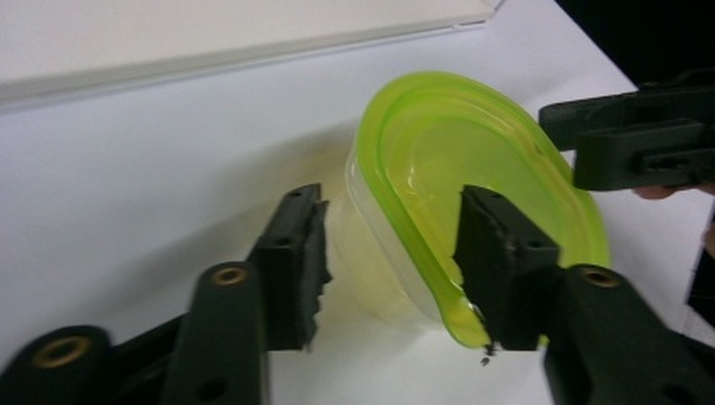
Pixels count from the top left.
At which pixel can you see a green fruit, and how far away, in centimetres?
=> green fruit not found
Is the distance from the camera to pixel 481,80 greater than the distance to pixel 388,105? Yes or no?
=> yes
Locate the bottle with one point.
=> no bottle in this image
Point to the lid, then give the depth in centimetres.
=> 439,169, 12.8 cm
